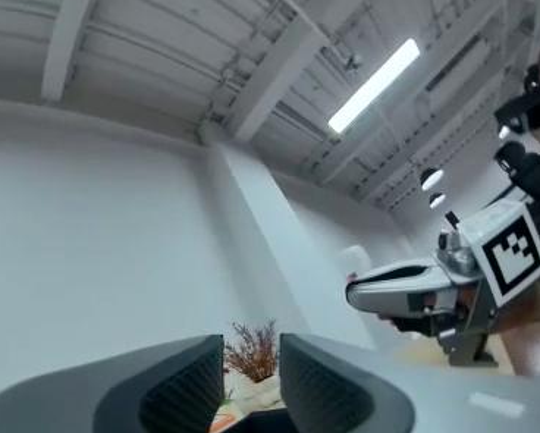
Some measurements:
The spot at <250, 74> sits 186 centimetres from the camera.
From the camera's viewpoint, the farther of the spot at <342, 160> and the spot at <195, 156> is the spot at <342, 160>.
Looking at the spot at <162, 212> and the spot at <386, 377>, the camera sits closer to the spot at <386, 377>.
Between the spot at <256, 146> and the spot at <245, 325>, the one closer to the camera is the spot at <245, 325>.
